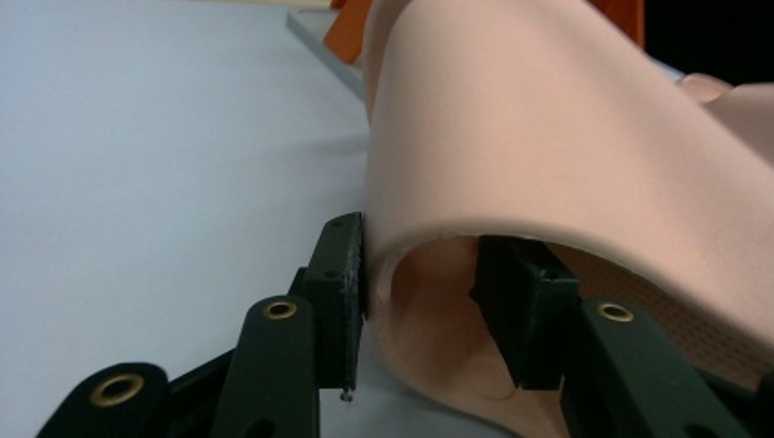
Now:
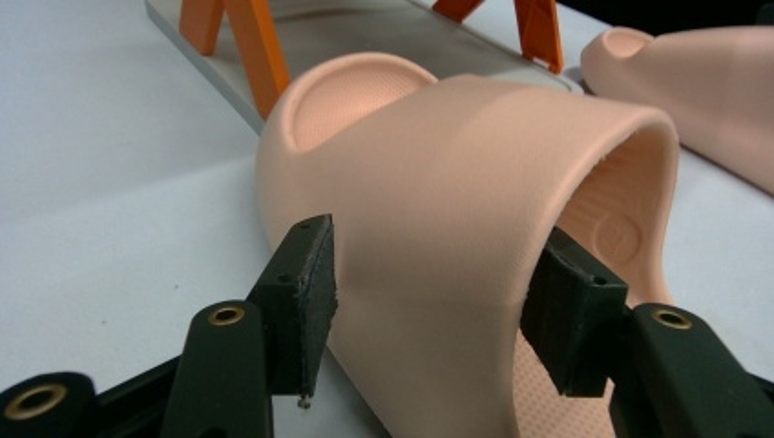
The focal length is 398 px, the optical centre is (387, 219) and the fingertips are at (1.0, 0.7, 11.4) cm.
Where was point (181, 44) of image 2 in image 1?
[321, 53]
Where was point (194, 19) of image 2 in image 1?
[342, 32]
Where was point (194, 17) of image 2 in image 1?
[342, 30]
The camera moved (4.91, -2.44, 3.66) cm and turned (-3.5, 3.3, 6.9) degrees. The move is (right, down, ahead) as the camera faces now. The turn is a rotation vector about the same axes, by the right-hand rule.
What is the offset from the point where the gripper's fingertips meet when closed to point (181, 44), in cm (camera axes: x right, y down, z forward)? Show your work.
Match in image 1: (321, 53)
Lens distortion: small
With the camera's turn undone = (321, 53) rotated by (3.5, -3.3, -6.9) degrees = (273, 32)
Parallax in x = 273 - 181 = 92 px
Pixels from centre = 273 - 387 = -114 px
Depth = (focal length × move right - pixels from centre × move ahead) / parallax = (398 × 4.91 - (-114) × 3.66) / 92 = (1954.18 - (-417.24)) / 92 = 2371.42 / 92 = 25.8 cm
Right of the camera ≈ -13.5 cm
Down from the camera ≈ -11.5 cm
Offset = (right, down, depth) - fingertips = (-13.5, -11.5, 25.8) - (1.0, 0.7, 11.4) = (-14.5, -12.2, 14.4) cm
Between the fingers? no
